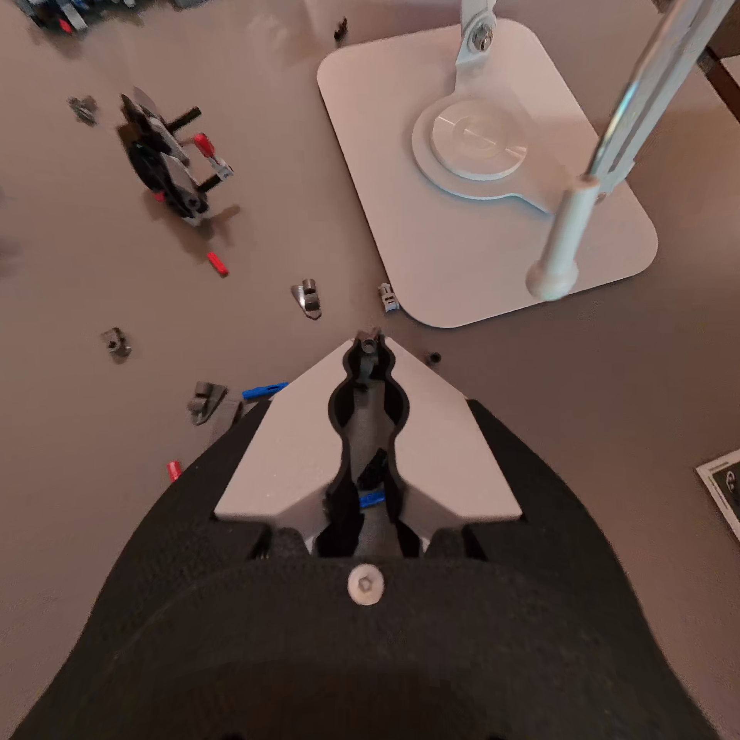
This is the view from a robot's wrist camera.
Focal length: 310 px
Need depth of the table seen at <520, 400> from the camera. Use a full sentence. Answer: The image puts the table seen at <520, 400> at a depth of 16.8 cm.
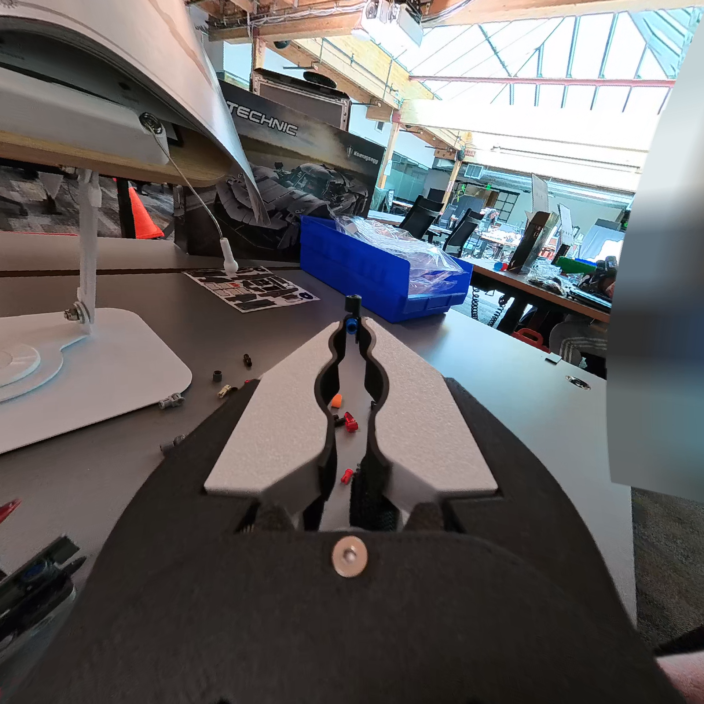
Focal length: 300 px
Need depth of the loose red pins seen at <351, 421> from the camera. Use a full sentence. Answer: The image puts the loose red pins seen at <351, 421> at a depth of 24.9 cm.
